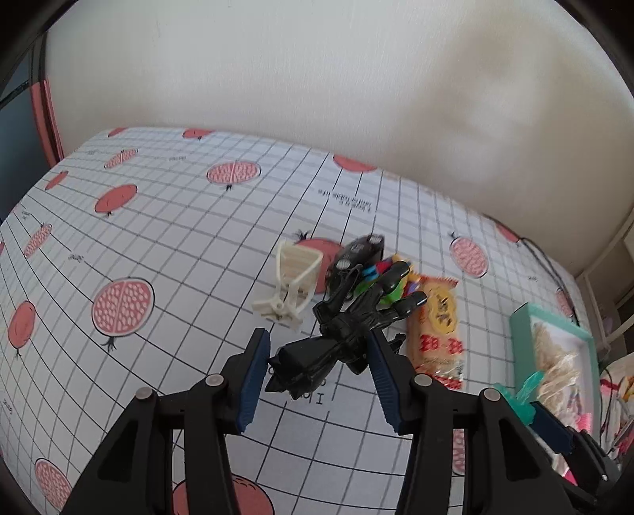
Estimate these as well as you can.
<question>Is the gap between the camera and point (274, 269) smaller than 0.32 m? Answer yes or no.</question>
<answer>Yes</answer>
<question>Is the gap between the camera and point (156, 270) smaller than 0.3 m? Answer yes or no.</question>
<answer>Yes</answer>
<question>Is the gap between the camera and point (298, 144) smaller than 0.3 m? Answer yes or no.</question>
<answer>No</answer>
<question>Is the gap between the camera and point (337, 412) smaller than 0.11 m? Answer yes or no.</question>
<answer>No</answer>
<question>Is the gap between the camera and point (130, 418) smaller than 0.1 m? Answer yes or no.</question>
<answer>Yes</answer>
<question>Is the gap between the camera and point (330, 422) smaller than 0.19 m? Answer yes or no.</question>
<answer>Yes</answer>
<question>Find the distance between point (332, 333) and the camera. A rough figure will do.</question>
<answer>~0.12 m</answer>
